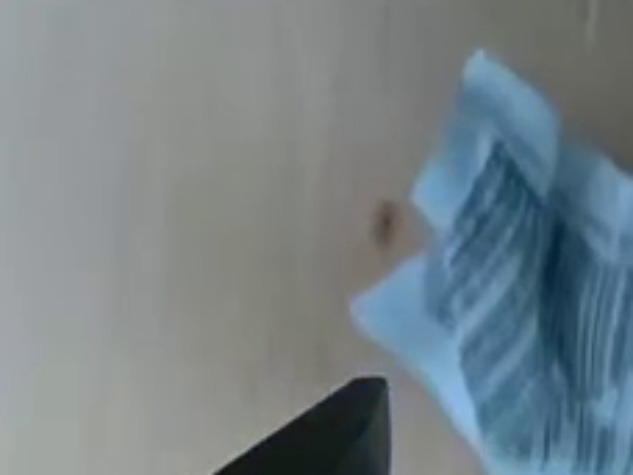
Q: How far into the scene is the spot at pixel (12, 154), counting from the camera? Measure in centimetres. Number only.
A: 12.7
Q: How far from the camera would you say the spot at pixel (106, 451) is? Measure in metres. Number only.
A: 0.131
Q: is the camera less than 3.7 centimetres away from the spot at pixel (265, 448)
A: No.
